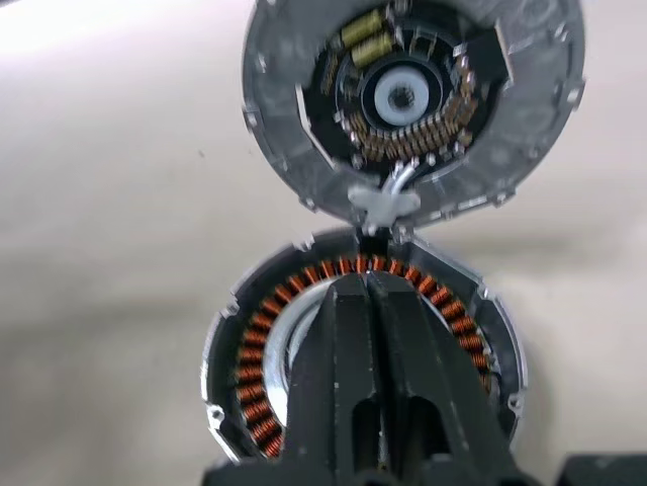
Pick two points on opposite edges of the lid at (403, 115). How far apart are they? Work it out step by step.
True size ~ 8.6 cm
Opposite edges: (245, 115), (568, 115)
Size in the image = 568 - 245 = 323 px
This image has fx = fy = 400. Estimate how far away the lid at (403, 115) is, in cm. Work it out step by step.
Depth = focal length * true size / size in the image = 400 * 8.6 / 323 = 10.7 cm
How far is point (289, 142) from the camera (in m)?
0.116
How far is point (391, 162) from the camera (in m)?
0.119
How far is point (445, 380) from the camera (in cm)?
6.4
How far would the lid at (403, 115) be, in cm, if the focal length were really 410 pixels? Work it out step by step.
Depth = focal length * true size / size in the image = 410 * 8.6 / 323 = 10.9 cm
